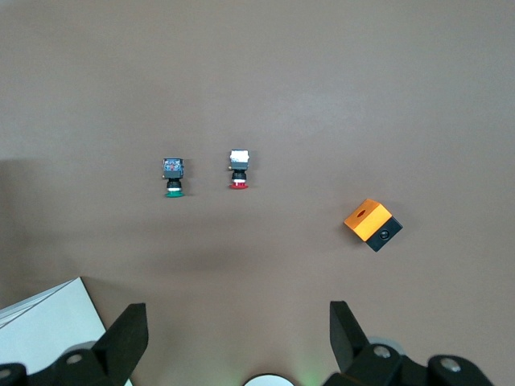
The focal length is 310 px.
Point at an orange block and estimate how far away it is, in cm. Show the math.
Pixel: (371, 216)
Endpoints: (354, 232), (382, 204)
Size in pixels = √((382 − 354)² + (232 − 204)²) = 40 px
Actual size ≈ 7.2 cm
Depth = focal length × actual size ÷ size in pixels = 310 × 7.2 ÷ 40 = 55.8 cm
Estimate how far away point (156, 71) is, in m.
0.629
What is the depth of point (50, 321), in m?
0.559
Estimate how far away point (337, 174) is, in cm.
65.0
